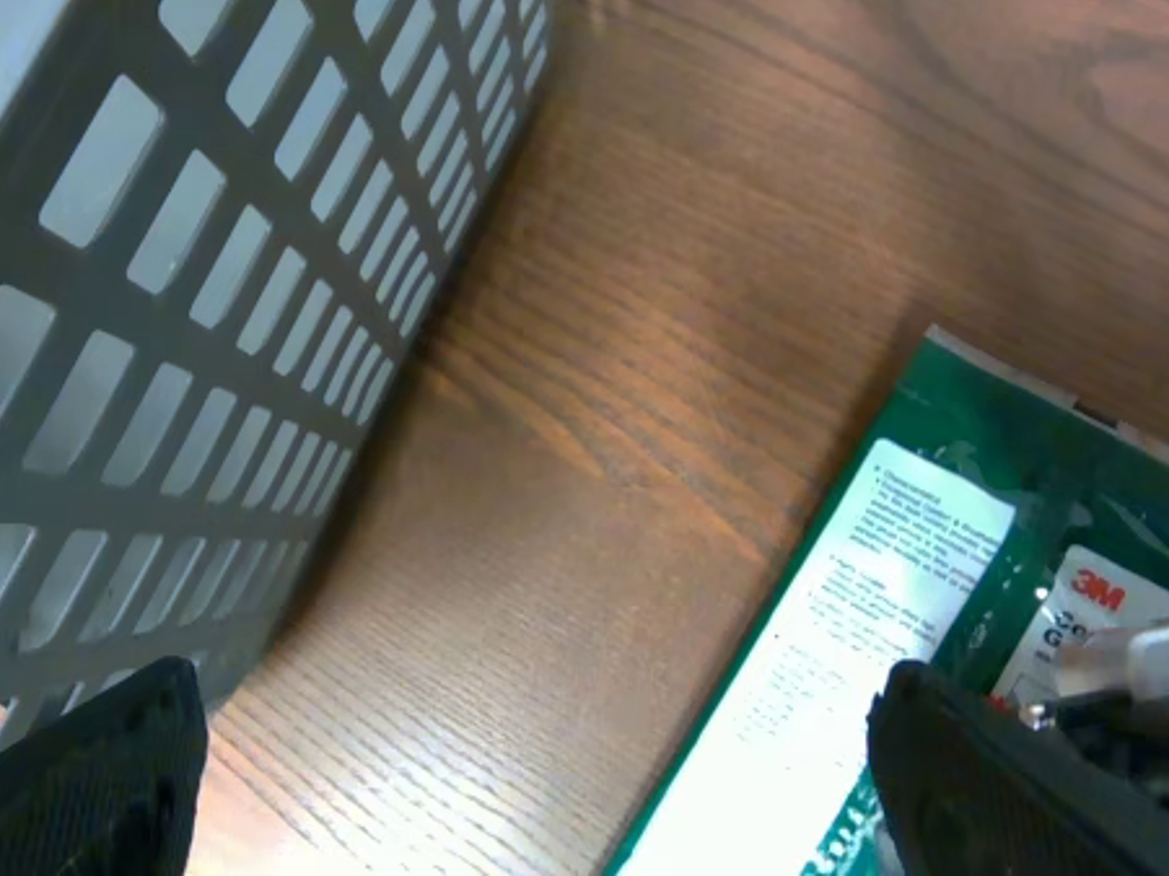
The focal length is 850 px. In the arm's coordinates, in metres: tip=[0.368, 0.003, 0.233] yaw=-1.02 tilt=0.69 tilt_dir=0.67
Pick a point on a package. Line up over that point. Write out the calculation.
Package: pixel (1022, 527)
Going straight down, the gripper lands at: (586, 638)
Gap right in the picture ≈ 0.148 m
Gap up in the picture ≈ 0.039 m
Picture right, in the arm's axes = (cos(yaw), sin(yaw)) = (cos(-1.02), sin(-1.02)) = (0.523, -0.852)
Picture up, in the arm's axes = (-sin(yaw), cos(yaw)) = (0.852, 0.523)
Move = gap right * picture right + gap up * picture up = 0.148 * (0.523, -0.852) + 0.039 * (0.852, 0.523) = (0.111, -0.106) m
Goal = tip + move = (0.368, 0.003) + (0.111, -0.106) = (0.479, -0.103) m
Length of the move = sqrt(0.111^2 + (-0.106)^2) = 0.153 m
Lined up to begin with (within 0.02 m)? 0.153 >= 0.02, so no
